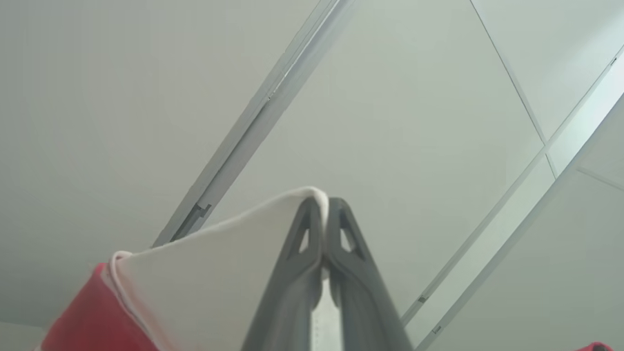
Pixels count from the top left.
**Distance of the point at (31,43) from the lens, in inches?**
18.0 in

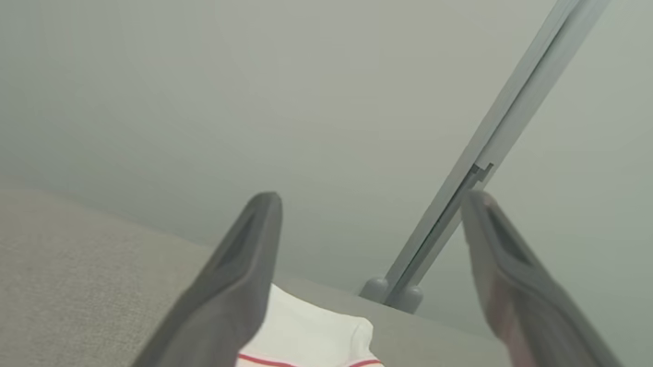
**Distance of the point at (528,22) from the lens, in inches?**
23.6 in

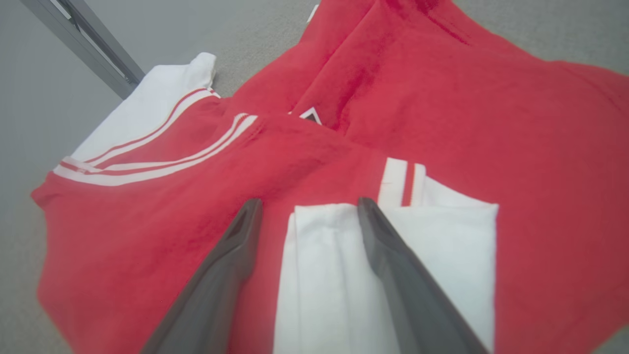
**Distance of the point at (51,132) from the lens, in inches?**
15.2 in

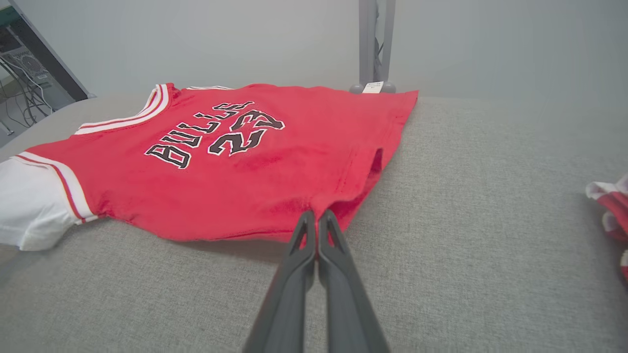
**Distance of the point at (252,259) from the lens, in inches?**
7.1 in

